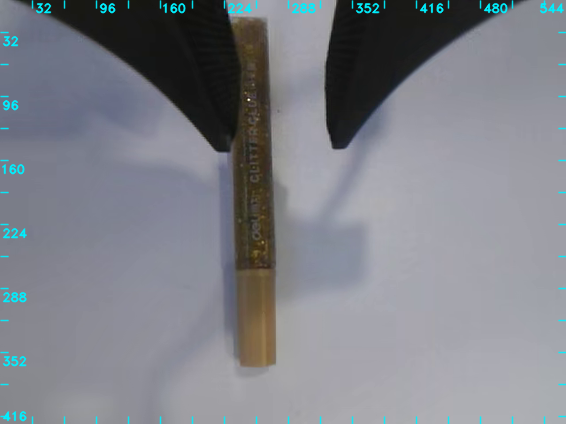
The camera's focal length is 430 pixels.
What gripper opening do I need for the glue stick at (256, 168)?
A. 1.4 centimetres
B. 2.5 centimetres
A
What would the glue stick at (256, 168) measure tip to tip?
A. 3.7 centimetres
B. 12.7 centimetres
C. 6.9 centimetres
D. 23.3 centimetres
B
